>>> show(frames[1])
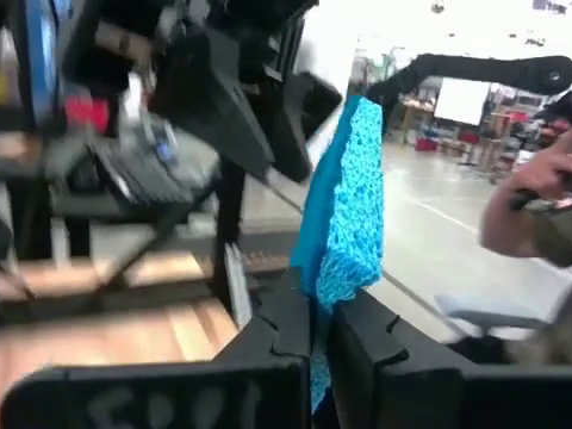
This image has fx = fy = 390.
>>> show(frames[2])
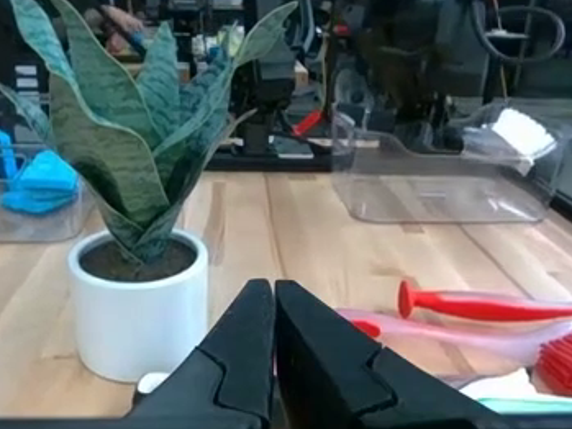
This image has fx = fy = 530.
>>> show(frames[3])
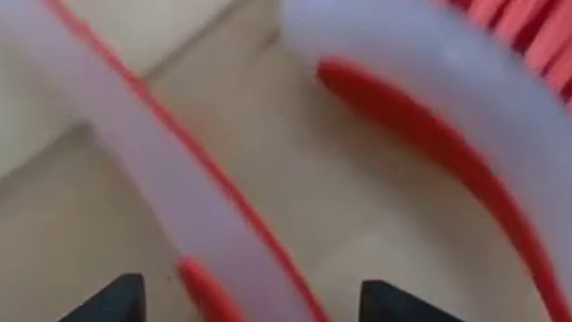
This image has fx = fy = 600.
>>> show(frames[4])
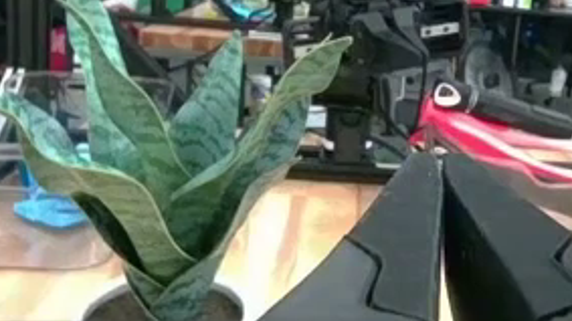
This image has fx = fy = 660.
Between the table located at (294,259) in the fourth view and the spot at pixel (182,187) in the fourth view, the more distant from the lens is the table located at (294,259) in the fourth view.
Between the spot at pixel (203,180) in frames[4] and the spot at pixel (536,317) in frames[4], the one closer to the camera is the spot at pixel (536,317) in frames[4].
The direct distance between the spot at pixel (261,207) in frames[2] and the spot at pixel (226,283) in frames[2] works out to 7.4 inches.
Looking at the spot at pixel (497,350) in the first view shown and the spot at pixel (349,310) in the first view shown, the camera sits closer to the spot at pixel (349,310) in the first view shown.
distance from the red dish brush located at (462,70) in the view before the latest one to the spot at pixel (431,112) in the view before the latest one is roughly 0.4 inches
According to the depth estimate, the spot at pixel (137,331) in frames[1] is 22.4 inches from the camera.
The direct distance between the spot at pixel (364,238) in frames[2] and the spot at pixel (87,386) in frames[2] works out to 13.1 inches.
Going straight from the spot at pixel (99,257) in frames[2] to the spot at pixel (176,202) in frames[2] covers 3.1 inches.
